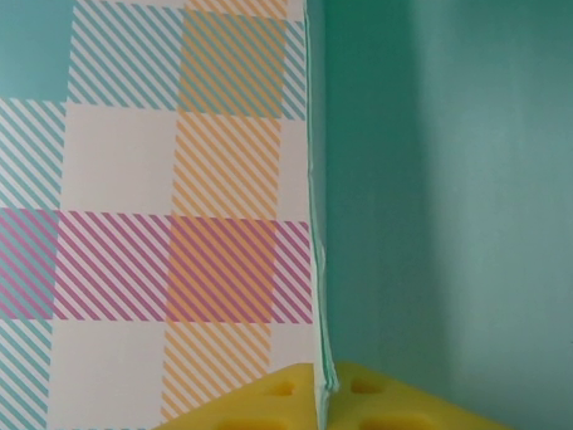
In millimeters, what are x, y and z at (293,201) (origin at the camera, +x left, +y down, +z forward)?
(-7, -11, 427)

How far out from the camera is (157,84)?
1.371ft

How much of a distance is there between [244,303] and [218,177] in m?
0.109

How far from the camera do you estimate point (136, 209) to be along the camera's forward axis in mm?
416

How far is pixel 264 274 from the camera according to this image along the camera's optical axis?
42.4 cm

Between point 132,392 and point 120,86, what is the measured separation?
253 mm

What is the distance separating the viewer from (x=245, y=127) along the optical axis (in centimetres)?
42.4

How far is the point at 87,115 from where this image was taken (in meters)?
0.413

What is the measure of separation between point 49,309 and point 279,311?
185 millimetres

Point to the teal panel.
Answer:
(528,215)

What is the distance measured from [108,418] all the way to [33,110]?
0.843ft

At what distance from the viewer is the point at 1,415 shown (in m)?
0.405

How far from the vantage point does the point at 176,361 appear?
41.7cm

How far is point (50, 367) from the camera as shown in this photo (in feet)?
1.340

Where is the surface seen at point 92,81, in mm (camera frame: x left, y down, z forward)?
(159, -110, 413)
